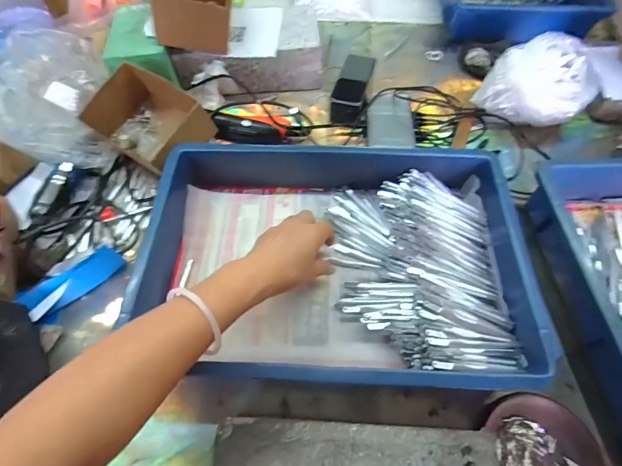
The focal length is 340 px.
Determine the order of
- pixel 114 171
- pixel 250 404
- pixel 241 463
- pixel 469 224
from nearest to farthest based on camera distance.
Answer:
1. pixel 241 463
2. pixel 250 404
3. pixel 469 224
4. pixel 114 171

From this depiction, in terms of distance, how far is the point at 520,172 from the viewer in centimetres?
52.9

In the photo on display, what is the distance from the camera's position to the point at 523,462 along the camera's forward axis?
338 millimetres

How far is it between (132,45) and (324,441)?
23.87 inches

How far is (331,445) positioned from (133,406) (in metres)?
0.171

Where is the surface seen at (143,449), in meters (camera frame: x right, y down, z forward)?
(-0.168, 0.218, 0.346)

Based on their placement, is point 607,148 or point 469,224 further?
point 607,148

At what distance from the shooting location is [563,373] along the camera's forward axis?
1.252ft

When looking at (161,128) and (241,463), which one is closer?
(241,463)

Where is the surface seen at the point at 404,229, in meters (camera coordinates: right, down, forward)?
(0.118, -0.004, 0.434)

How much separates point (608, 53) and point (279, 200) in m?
0.627

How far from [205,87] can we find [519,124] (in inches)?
20.65

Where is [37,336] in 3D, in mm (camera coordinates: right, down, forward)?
(-295, 112, 372)

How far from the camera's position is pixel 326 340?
40.1cm

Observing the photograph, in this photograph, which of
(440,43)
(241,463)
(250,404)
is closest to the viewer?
(241,463)

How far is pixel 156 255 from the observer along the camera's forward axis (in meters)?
0.399

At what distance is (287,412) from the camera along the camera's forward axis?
1.205ft

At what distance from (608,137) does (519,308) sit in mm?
399

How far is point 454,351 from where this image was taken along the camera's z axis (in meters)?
0.340

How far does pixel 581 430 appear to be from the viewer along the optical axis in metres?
0.341

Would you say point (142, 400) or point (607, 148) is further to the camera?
point (607, 148)

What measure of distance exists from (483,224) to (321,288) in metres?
0.224

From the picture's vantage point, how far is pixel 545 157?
54.4 cm
